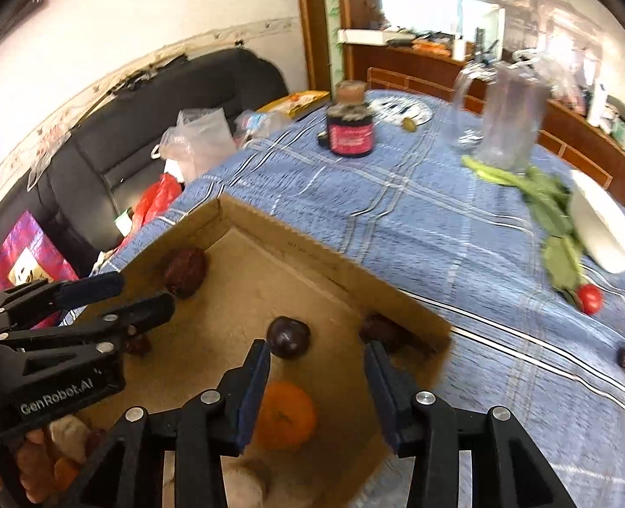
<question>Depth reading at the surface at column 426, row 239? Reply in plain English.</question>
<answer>The camera sees the surface at column 426, row 239 at a depth of 18.3 cm.</answer>
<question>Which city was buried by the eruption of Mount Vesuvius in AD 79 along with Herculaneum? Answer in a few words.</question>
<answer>Pompeii</answer>
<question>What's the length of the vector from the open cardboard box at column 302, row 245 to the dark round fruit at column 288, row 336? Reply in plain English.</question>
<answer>From the open cardboard box at column 302, row 245 to the dark round fruit at column 288, row 336 it is 5.9 cm.</answer>
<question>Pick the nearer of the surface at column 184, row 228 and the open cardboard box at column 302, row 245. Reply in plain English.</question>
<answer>Between the open cardboard box at column 302, row 245 and the surface at column 184, row 228, the nearer to the camera turns out to be the open cardboard box at column 302, row 245.</answer>
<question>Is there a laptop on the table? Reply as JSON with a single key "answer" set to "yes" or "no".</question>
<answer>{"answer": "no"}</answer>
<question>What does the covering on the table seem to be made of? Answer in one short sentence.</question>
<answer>It seems to be made of woven fabric.</answer>
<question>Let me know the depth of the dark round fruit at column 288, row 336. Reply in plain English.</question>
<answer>The dark round fruit at column 288, row 336 lies at roughly 14.5 cm from the camera.</answer>
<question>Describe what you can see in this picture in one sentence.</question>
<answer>My black gripper is over an open brown box holding an orange fruit and some dark round items, on a table with a blue plaid cover that also has a jar, a clear pitcher and some greenery, with a black sofa behind.</answer>
